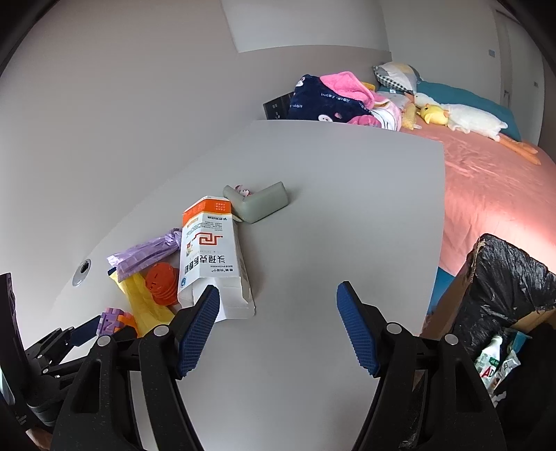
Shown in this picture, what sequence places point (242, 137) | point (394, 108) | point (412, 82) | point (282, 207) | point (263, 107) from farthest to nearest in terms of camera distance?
point (412, 82) → point (394, 108) → point (263, 107) → point (242, 137) → point (282, 207)

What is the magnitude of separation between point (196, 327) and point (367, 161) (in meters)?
0.31

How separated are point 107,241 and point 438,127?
1594 mm

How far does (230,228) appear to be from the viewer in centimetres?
21.8

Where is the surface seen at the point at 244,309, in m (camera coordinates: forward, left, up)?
(0.169, 0.029, -0.064)

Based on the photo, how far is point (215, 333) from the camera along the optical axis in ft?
0.54

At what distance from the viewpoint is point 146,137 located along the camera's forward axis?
1.113 feet

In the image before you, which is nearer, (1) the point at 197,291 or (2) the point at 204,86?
(1) the point at 197,291

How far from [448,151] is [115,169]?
1.26 meters

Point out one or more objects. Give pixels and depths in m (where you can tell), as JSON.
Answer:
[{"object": "carton", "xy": [212, 257], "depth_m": 0.182}, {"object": "grey-green L-shaped corner guard", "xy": [261, 201], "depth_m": 0.235}, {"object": "black bag", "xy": [504, 288]}, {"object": "pink sheet", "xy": [487, 187]}]

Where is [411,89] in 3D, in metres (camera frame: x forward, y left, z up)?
(1.153, -1.056, 1.146)

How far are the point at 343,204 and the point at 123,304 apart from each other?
298 millimetres

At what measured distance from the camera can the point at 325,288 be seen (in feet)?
0.58

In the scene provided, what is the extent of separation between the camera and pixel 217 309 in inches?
4.34

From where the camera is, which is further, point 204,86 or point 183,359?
point 204,86

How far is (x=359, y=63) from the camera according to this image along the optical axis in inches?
38.83

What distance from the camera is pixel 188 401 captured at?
0.12 metres

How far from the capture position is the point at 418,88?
1169 millimetres
